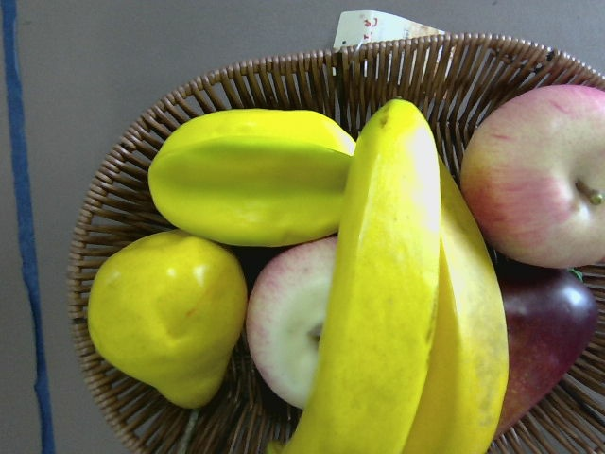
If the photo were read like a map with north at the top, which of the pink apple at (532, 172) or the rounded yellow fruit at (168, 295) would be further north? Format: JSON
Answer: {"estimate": "the pink apple"}
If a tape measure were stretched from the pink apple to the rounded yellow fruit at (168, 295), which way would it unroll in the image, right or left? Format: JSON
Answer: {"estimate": "left"}
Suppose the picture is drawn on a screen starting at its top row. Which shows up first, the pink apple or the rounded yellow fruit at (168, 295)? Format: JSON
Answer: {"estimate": "the pink apple"}
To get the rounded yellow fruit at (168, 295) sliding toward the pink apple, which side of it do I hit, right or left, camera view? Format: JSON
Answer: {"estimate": "left"}
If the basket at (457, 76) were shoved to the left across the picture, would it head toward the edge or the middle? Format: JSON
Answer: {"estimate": "the middle"}
